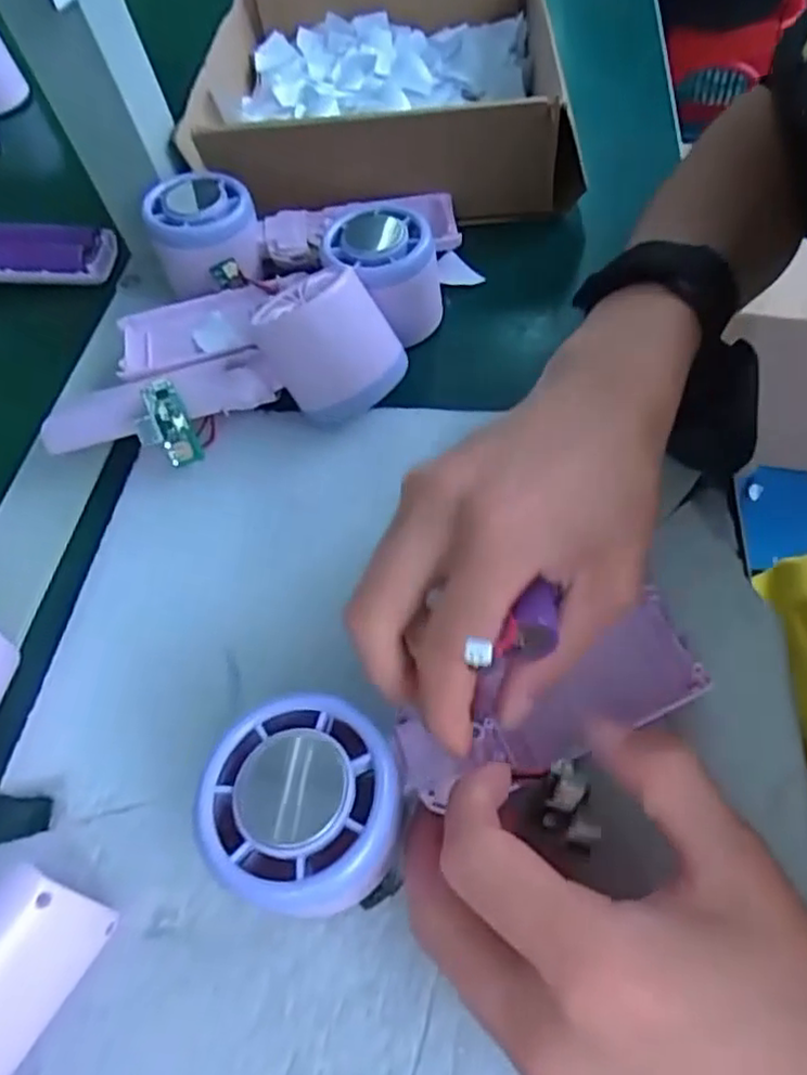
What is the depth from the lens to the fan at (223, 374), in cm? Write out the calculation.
Opposite edges: (42, 431), (397, 337)
True size parallel to the image plane: about 17.4 cm
Size in pixels = sqrt((397 - 42)^2 + (431 - 337)^2) = 367 px
Focal length: about 720 px
Distance from the camera = focal length * true size / size in pixels = 720 * 17.4 / 367 = 34.1 cm
